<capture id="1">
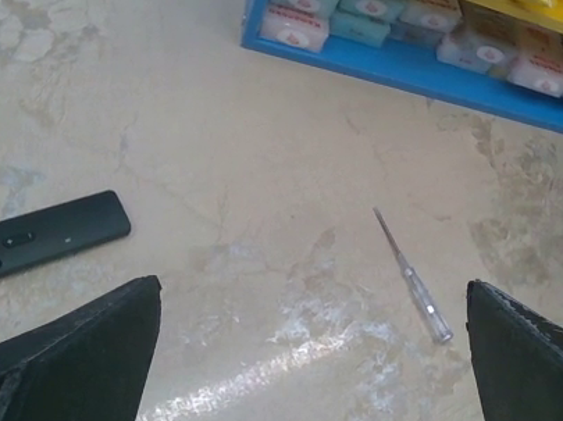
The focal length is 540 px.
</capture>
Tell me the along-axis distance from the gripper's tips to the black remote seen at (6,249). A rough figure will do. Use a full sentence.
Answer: The approach-axis offset between the TCP and the black remote seen at (6,249) is 0.14 m.
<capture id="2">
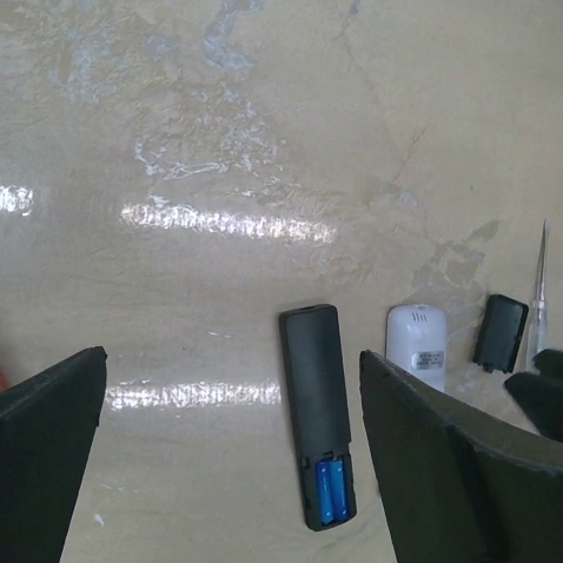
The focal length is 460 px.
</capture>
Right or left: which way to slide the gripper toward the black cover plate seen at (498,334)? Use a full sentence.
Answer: Compared with the jaws, the black cover plate seen at (498,334) is off to the right.
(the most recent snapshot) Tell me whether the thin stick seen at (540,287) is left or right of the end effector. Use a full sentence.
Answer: In the photo, the thin stick seen at (540,287) is found to the right of the gripper.
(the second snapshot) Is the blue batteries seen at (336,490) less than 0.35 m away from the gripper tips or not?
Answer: yes
